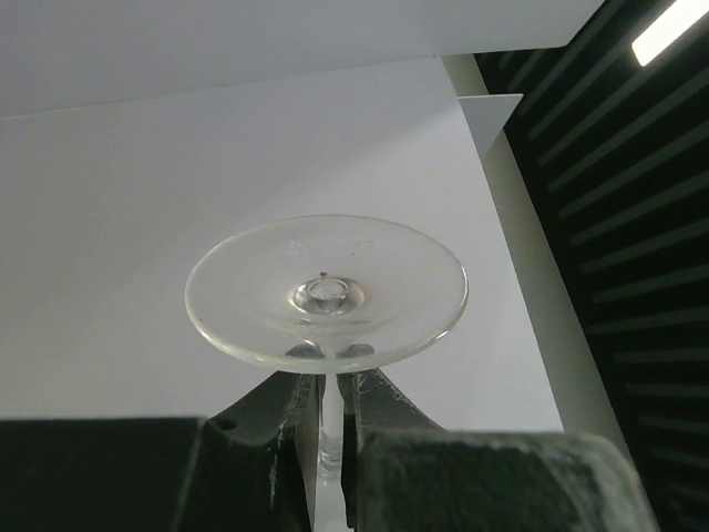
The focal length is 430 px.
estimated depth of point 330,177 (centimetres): 69.7
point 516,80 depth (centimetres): 223.4
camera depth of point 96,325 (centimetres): 58.2
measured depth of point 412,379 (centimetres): 65.2
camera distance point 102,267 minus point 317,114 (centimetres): -11.4
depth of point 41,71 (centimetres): 58.1
